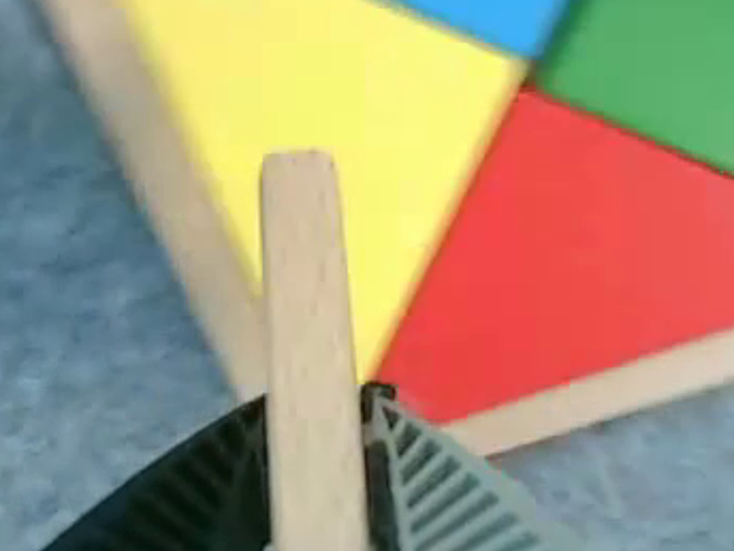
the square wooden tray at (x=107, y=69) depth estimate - 141mm.
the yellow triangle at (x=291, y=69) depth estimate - 139mm.
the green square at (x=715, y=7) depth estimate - 132mm.
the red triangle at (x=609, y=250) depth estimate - 147mm.
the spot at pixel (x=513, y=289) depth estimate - 150mm.
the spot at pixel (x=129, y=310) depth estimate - 167mm.
